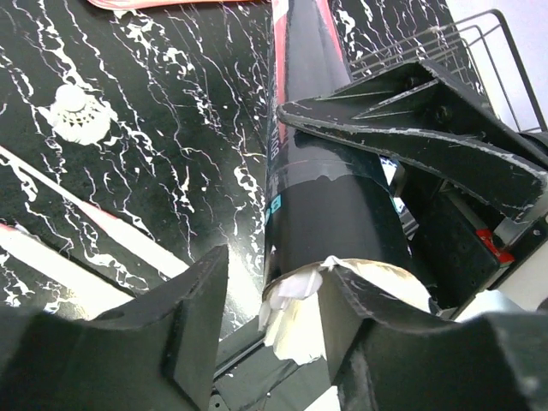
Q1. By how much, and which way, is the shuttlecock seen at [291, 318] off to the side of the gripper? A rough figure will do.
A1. 0.01 m right

